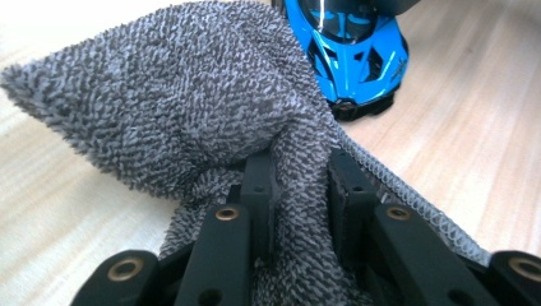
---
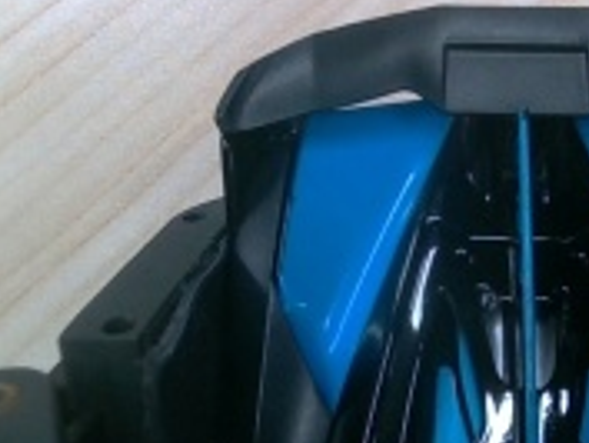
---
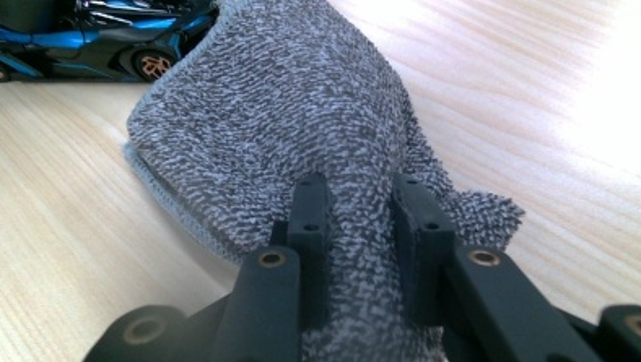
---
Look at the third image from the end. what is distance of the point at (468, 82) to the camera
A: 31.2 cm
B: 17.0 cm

B: 17.0 cm

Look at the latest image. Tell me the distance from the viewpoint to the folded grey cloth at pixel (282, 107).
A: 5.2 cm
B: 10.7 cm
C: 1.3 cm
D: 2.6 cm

B: 10.7 cm

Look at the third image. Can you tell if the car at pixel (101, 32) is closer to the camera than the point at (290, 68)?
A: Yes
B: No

B: No

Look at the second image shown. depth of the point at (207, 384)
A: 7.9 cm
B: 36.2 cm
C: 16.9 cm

A: 7.9 cm

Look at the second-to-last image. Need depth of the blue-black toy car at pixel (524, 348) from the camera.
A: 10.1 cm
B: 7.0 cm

B: 7.0 cm

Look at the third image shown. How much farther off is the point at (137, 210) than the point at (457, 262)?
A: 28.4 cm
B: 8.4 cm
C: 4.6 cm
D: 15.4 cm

B: 8.4 cm

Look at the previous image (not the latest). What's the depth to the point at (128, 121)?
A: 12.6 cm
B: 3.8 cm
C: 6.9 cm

A: 12.6 cm

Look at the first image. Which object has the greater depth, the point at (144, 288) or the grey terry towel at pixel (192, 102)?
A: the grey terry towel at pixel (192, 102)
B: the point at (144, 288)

A: the grey terry towel at pixel (192, 102)

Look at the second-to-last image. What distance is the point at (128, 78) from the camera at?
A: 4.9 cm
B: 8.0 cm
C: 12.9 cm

C: 12.9 cm

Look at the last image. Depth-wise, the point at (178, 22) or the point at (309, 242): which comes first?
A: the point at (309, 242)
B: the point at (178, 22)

A: the point at (309, 242)

